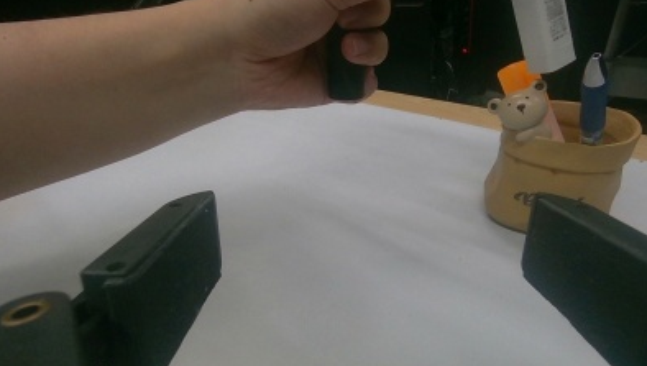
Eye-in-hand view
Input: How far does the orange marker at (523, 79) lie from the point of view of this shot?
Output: 237 mm
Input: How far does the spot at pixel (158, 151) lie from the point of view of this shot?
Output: 472 mm
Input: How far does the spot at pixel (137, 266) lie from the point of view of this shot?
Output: 63 mm
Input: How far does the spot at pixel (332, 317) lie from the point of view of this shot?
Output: 220 mm
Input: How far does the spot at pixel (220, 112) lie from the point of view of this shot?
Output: 214 mm
